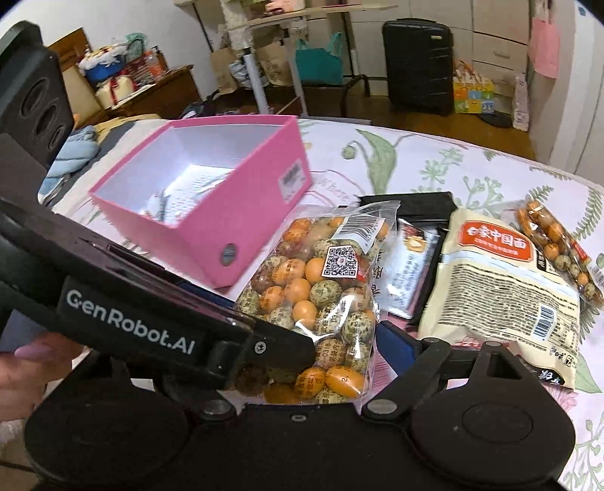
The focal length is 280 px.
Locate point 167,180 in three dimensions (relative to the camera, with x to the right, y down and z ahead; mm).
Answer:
(-249, -158, 483)

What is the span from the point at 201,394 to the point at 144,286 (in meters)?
0.03

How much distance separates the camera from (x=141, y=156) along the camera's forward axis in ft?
1.38

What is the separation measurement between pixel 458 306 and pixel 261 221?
224 mm

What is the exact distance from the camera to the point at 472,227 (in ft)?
0.77

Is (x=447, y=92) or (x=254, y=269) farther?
(x=447, y=92)

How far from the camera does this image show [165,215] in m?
0.43

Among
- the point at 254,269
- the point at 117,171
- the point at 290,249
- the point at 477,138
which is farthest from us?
the point at 477,138

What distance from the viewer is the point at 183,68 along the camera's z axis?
1087 mm

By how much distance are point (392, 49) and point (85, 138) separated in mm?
1449

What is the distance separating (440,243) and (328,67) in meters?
1.44

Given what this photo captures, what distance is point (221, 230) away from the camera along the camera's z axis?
0.887ft

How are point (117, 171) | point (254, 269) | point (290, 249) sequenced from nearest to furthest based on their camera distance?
point (290, 249), point (254, 269), point (117, 171)

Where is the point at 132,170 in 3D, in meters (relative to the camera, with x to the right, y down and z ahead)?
(-0.288, -0.162, 0.413)

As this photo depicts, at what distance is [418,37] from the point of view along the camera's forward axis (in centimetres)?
93.3

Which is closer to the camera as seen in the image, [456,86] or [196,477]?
[196,477]

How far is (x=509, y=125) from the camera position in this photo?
3.587 ft

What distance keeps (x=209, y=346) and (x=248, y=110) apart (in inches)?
71.68

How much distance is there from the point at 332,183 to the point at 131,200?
348 millimetres

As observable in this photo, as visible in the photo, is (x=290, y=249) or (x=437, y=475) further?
(x=290, y=249)

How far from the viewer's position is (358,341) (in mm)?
136

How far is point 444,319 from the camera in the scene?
0.648 ft

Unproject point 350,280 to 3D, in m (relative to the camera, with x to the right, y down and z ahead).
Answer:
(0.029, 0.010, 0.153)
